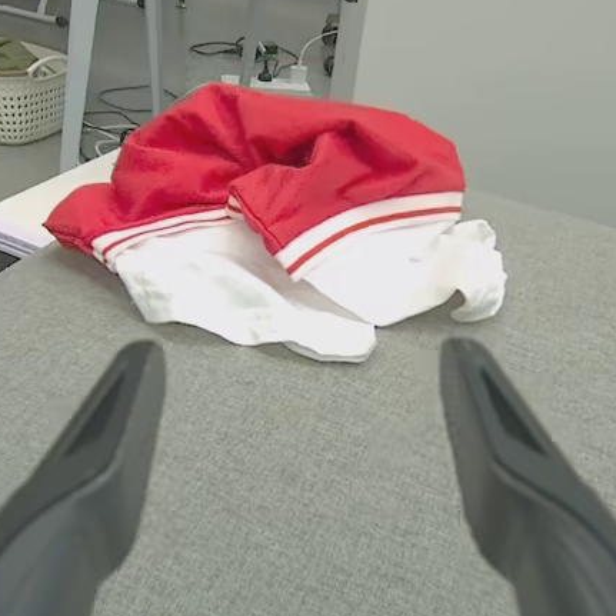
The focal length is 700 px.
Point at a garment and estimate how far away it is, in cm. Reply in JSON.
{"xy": [267, 222], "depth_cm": 32.9}
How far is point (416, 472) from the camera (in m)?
0.269
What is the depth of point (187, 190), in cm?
37.6
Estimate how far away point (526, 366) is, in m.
0.324
